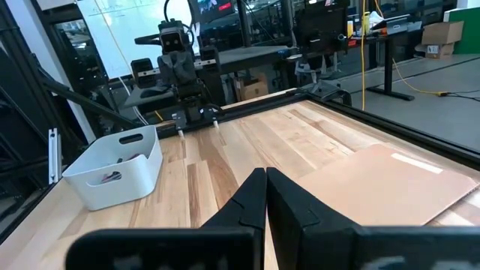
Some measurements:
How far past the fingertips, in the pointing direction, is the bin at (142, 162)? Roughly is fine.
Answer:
0.30 meters.
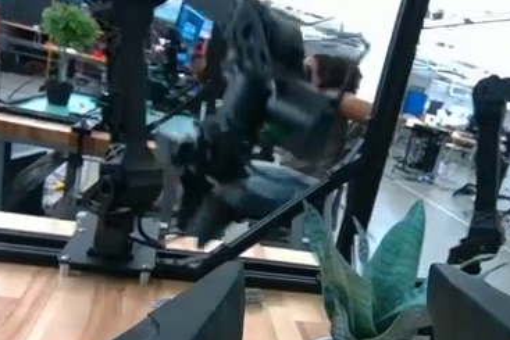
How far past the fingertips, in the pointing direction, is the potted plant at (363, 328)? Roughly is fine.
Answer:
0.25 meters.
